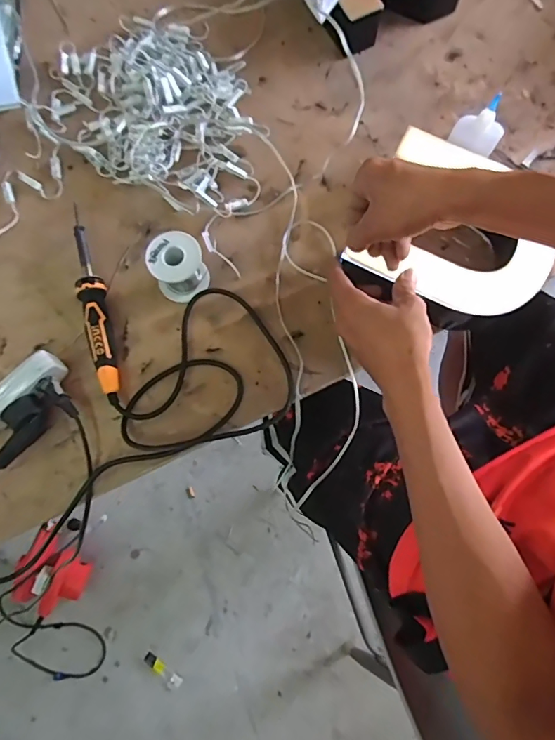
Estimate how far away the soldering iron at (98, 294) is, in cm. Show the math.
Edge pixels: (77, 208), (103, 393)
Real size parallel to the image plane ≈ 19.7 cm
Apparent size = sqrt((103 - 77)^2 + (393 - 208)^2) = 187 px
Focal length ≈ 460 px
Depth = focal length * real size / apparent size = 460 * 19.7 / 187 = 48.5 cm
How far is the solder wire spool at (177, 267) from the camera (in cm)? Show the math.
Edge pixels: (158, 234), (196, 294)
Real size parallel to the image plane ≈ 7.3 cm
Apparent size = sqrt((196 - 158)^2 + (294 - 234)^2) = 71 px
Depth = focal length * real size / apparent size = 460 * 7.3 / 71 = 47.3 cm
